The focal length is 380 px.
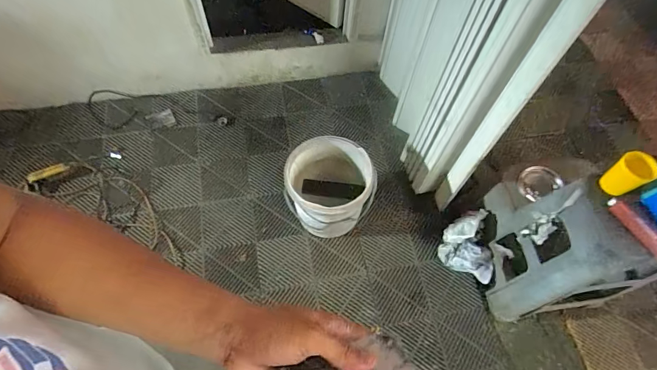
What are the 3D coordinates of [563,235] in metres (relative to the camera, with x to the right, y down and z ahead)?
(0.663, 0.142, 1.065)

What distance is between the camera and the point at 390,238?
1514 mm

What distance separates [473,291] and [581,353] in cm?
46.0

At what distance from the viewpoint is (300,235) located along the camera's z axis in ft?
4.928

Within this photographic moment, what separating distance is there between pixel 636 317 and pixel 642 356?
0.135 meters

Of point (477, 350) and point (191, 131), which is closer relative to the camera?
point (477, 350)

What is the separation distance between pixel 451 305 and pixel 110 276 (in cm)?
130.9

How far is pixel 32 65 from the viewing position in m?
1.469

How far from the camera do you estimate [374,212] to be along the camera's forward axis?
5.179 ft

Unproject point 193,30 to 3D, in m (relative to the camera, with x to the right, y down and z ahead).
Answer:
(-0.531, -0.608, 1.483)

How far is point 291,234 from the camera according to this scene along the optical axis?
150.4 centimetres

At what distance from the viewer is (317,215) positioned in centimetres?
128.9

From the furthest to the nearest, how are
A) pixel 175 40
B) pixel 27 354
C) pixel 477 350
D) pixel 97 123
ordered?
pixel 97 123 > pixel 175 40 > pixel 477 350 > pixel 27 354

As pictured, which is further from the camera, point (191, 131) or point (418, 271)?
point (191, 131)

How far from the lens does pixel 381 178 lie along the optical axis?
1628 millimetres

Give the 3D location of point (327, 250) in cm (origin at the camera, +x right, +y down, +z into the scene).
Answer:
(-0.4, 25.8, 148.4)

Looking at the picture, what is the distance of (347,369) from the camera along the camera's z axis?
0.329 m

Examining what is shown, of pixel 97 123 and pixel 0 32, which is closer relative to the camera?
pixel 0 32

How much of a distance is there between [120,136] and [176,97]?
0.291 meters

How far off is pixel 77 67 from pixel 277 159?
0.868 m

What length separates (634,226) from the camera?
0.913 m

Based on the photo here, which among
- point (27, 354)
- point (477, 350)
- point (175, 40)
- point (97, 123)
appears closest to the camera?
point (27, 354)

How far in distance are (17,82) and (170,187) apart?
736 millimetres
